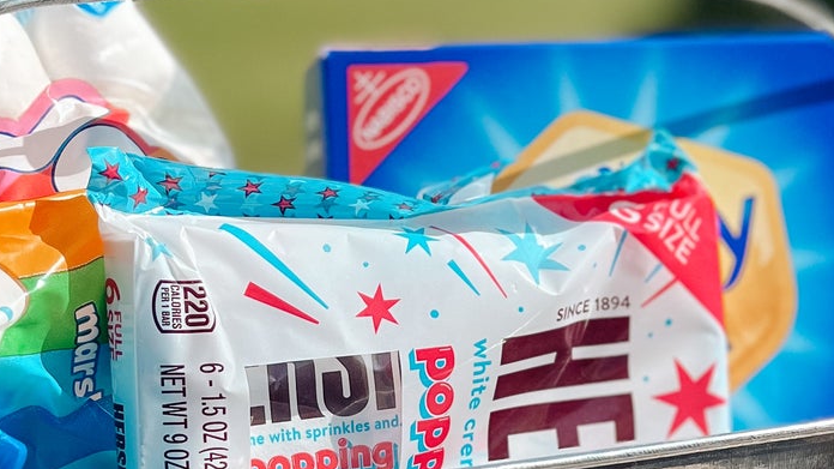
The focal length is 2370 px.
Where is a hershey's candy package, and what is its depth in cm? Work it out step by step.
Location: (400, 324)
Endpoints: (110, 334), (719, 314)
Apparent span = sqrt((719 - 110)^2 + (334 - 314)^2) = 609 px
Actual span ≈ 13.4 cm
Depth = focal length * actual span / apparent span = 2370 * 13.4 / 609 = 52.1 cm
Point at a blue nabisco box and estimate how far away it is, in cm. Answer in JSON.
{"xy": [609, 112], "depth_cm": 61.7}
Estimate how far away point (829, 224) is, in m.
0.612
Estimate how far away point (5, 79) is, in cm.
58.0
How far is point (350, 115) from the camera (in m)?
0.616
